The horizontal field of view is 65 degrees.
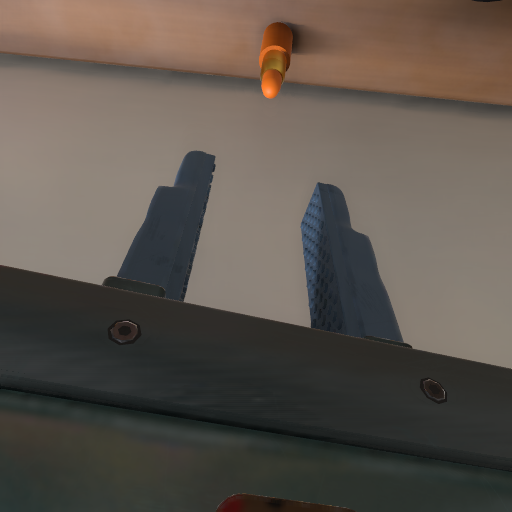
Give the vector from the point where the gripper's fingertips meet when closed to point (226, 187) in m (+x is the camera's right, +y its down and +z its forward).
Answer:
(-0.020, -0.018, 0.099)

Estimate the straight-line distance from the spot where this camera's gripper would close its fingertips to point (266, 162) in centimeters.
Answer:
12.0

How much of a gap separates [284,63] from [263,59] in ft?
0.045

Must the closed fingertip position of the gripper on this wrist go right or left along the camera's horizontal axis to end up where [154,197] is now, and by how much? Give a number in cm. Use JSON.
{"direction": "left", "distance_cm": 3.0}

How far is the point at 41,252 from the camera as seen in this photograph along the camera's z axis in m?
0.215

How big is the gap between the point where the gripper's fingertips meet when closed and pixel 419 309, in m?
0.112

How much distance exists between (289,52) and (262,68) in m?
0.025

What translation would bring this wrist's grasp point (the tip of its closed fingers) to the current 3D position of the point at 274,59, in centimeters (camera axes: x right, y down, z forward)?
(0.9, -9.4, 9.0)

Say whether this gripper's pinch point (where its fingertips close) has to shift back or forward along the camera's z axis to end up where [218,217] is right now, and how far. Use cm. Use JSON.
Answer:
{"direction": "forward", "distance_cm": 8.4}

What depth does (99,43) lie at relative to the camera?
0.289m

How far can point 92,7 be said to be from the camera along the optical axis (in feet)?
0.883

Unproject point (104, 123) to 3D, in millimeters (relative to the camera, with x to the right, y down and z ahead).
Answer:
(-106, -93, 279)

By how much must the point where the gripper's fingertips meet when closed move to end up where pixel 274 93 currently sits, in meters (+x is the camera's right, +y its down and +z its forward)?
(0.009, -0.070, 0.082)

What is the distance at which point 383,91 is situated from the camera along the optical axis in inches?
11.70

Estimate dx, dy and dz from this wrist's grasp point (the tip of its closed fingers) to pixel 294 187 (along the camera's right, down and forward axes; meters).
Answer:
(0.023, -0.019, 0.102)

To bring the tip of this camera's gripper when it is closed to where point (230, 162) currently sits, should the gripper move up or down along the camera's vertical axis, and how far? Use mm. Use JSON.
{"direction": "up", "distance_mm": 37}

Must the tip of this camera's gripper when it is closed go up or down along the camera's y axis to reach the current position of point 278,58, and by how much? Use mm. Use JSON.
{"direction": "up", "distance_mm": 95}

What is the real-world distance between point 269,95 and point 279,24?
0.211ft

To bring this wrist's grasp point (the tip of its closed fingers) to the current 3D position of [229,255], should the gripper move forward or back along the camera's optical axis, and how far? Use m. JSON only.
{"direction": "forward", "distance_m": 0.069}

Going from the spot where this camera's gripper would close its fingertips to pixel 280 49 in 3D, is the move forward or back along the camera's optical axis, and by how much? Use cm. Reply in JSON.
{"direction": "forward", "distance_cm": 9.7}
